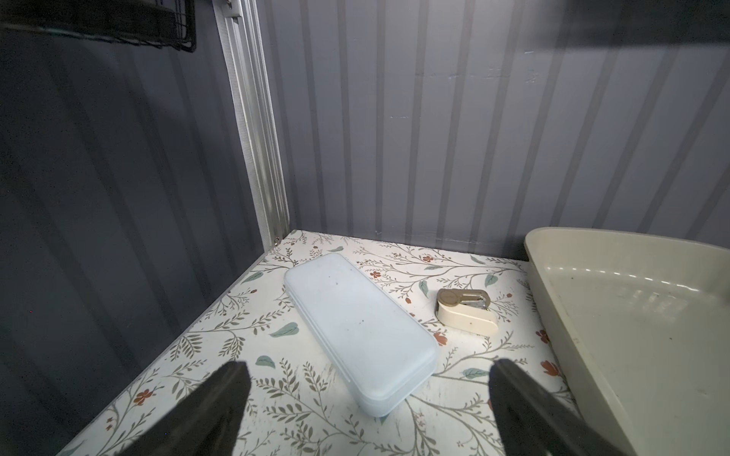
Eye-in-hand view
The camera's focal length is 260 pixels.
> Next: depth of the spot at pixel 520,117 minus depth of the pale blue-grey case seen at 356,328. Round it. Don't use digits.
Ten centimetres
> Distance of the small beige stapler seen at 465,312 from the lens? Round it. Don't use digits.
Twenty-nine centimetres
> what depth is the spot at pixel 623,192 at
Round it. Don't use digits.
Thirty-six centimetres
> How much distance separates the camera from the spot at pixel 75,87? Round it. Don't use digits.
Twenty-three centimetres
